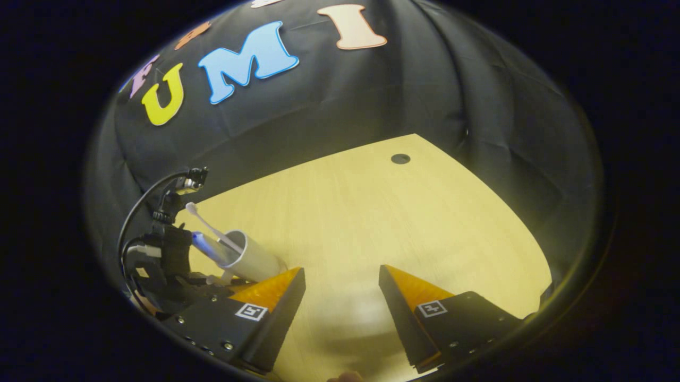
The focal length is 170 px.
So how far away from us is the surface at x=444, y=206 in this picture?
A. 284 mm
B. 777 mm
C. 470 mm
A. 284 mm
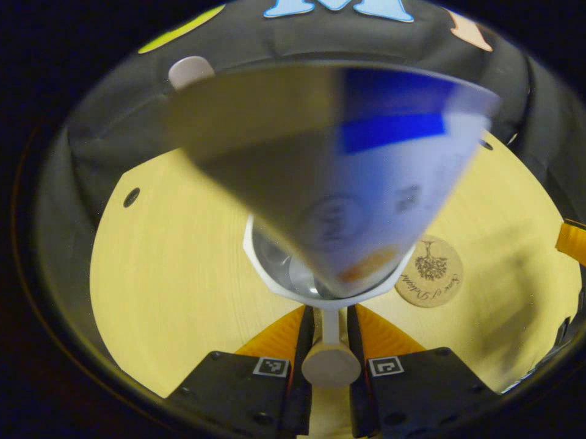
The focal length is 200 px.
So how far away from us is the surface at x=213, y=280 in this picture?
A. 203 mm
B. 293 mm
A. 203 mm
